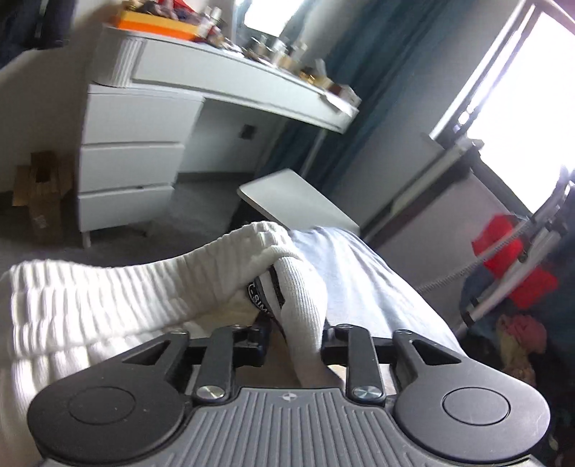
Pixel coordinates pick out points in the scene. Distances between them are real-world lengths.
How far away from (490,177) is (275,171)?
4.228 ft

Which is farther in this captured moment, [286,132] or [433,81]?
[286,132]

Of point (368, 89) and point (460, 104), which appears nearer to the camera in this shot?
point (460, 104)

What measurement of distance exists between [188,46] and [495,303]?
1192mm

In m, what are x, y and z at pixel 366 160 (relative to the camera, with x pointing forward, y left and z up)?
(1.448, -0.448, 0.494)

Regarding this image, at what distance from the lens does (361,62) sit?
1266mm

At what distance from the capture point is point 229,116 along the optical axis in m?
1.297

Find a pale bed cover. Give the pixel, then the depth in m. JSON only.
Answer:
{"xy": [359, 280], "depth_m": 0.304}

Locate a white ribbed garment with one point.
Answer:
(107,294)

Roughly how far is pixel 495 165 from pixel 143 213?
1682mm

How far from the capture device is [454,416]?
4.3cm

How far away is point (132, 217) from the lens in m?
0.873

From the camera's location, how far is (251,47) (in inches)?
38.43

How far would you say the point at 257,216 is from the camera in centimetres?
83.9

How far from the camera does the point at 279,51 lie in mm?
1021

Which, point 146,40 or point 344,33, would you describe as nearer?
point 146,40

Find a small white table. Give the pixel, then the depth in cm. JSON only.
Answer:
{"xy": [298, 200], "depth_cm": 92.4}

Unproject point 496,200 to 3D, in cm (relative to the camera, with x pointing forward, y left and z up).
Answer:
(98.4, -100.1, 22.0)

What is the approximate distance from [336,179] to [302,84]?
27.40 inches

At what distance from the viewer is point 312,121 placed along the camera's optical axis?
1.134m
